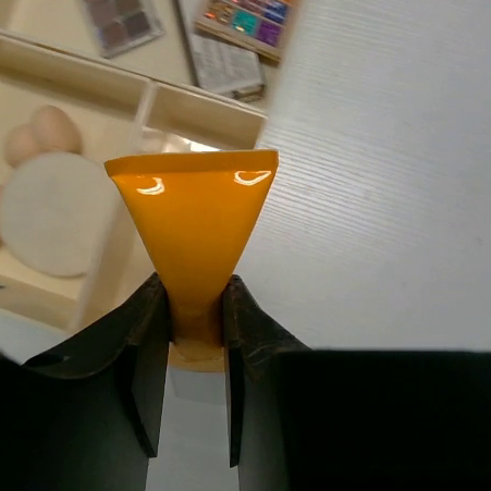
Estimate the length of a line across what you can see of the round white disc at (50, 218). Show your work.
Actual size ≈ 8.4 cm
Edges: (39, 270), (66, 153)
Size in the image = √((66 − 39)² + (270 − 153)²) = 120 px
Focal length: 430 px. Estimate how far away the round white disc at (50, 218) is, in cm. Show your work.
Distance = focal length × actual size ÷ size in the image = 430 × 8.4 ÷ 120 = 30.1 cm
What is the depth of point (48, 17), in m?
0.335
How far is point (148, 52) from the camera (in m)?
0.330
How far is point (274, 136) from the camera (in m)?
0.329
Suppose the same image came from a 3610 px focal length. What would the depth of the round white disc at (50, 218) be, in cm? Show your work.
Distance = focal length × actual size ÷ size in the image = 3610 × 8.4 ÷ 120 = 252.7 cm
